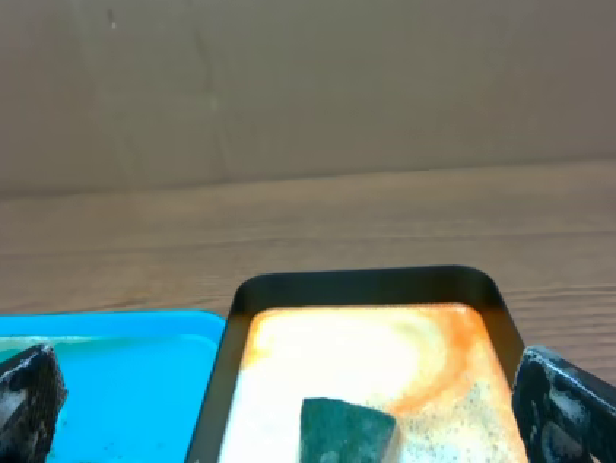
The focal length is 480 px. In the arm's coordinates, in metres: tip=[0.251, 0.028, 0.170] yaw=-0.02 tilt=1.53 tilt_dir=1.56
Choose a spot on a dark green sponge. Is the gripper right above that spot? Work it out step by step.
Dark green sponge: pixel (349, 433)
Going straight down, the gripper lands: below the picture
Gap right in the picture: about 0.016 m
Gap up in the picture: about 0.097 m
Picture right, in the arm's axes = (cos(yaw), sin(yaw)) = (cos(-0.02), sin(-0.02)) = (1.000, -0.020)
Picture up, in the arm's axes = (-sin(yaw), cos(yaw)) = (0.020, 1.000)
Move = gap right * picture right + gap up * picture up = 0.016 * (1.000, -0.020) + 0.097 * (0.020, 1.000) = (0.018, 0.097) m
Target = tip + move = (0.251, 0.028) + (0.018, 0.097) = (0.269, 0.125) m
Distance to move = sqrt(0.018^2 + 0.097^2) = 0.099 m
Lined up (within 0.02 m)? 0.099 >= 0.02, so no
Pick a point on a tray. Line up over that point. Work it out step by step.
Tray: pixel (443, 282)
Going straight down, the gripper lands: below the picture
Gap right in the picture: about 0.100 m
Gap up in the picture: about 0.222 m
Picture right, in the arm's axes = (cos(yaw), sin(yaw)) = (cos(-0.02), sin(-0.02)) = (1.000, -0.020)
Picture up, in the arm's axes = (-sin(yaw), cos(yaw)) = (0.020, 1.000)
Move = gap right * picture right + gap up * picture up = 0.100 * (1.000, -0.020) + 0.222 * (0.020, 1.000) = (0.104, 0.220) m
Target = tip + move = (0.251, 0.028) + (0.104, 0.220) = (0.355, 0.248) m
Distance to move = sqrt(0.104^2 + 0.220^2) = 0.243 m
Already lined up (within 0.02 m)? 0.243 >= 0.02, so no
